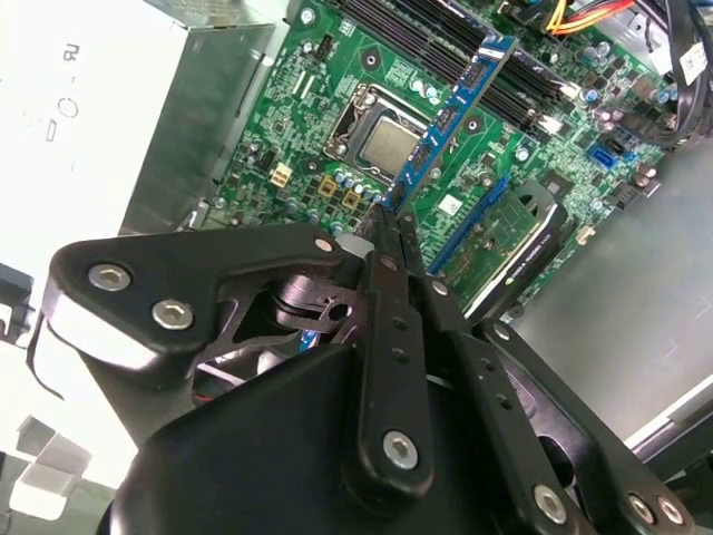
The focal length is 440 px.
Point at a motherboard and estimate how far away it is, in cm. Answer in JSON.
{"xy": [538, 166], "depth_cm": 29.0}
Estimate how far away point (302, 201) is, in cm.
30.6
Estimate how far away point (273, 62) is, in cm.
26.4
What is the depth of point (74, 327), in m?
0.070
